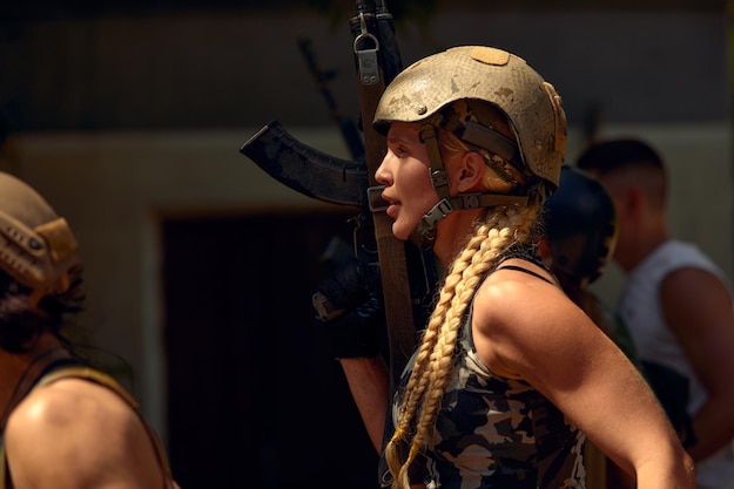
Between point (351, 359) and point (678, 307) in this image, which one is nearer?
point (351, 359)

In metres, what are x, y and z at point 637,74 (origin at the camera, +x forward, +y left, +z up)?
(12.60, -1.27, 0.80)

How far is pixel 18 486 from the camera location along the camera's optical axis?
4895 mm

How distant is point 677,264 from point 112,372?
2424 millimetres

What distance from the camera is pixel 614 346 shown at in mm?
4519

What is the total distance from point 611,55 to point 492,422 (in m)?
8.00

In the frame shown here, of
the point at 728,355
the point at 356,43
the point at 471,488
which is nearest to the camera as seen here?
the point at 471,488

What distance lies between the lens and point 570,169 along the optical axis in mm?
7308

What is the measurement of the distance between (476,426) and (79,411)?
776mm

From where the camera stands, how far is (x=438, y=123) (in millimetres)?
4973

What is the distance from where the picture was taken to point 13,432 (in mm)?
4922

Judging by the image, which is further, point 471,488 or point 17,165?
point 17,165

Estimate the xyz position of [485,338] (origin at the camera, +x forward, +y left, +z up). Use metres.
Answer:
(4.62, -0.20, -0.16)

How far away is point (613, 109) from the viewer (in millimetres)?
12523

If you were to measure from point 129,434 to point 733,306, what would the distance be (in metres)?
3.70

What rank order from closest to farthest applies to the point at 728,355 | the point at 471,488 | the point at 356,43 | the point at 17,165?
the point at 471,488 < the point at 356,43 < the point at 728,355 < the point at 17,165

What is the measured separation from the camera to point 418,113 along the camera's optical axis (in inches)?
195

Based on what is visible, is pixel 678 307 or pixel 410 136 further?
pixel 678 307

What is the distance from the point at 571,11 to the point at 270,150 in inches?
250

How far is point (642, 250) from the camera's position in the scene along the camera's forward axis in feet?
29.5

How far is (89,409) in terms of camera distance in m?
4.98

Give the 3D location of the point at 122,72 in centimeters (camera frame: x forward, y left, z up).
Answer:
(1171, 107, 75)

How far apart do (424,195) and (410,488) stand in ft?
1.80
